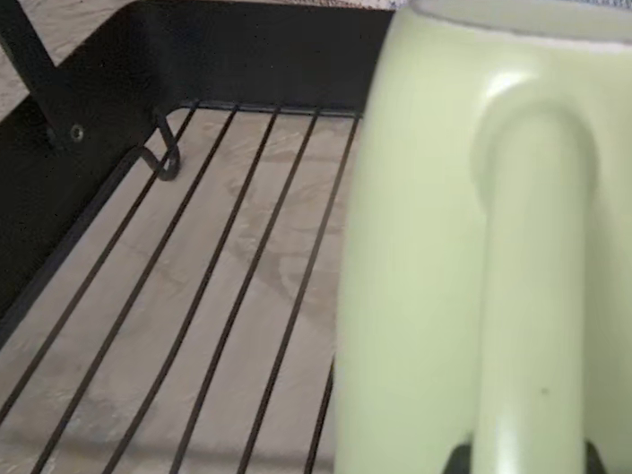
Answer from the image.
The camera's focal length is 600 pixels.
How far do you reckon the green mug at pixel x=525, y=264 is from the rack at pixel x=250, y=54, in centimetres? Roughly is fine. 21
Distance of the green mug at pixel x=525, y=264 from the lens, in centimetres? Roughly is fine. 8
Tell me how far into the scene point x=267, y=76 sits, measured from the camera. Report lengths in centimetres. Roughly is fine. 28
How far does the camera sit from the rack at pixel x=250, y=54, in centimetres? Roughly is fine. 27
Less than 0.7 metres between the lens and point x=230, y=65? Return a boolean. true
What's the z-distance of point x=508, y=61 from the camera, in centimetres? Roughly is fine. 9
